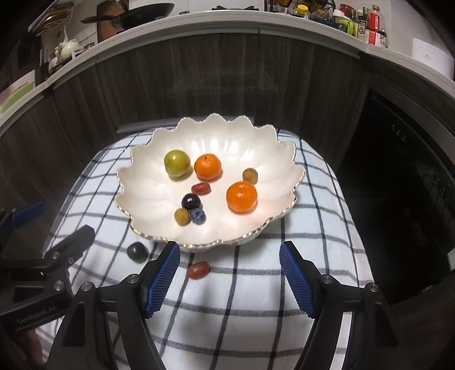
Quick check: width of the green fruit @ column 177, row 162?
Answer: 46 millimetres
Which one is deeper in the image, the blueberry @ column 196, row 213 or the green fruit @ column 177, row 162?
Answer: the green fruit
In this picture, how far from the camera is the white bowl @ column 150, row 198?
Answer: 270 millimetres
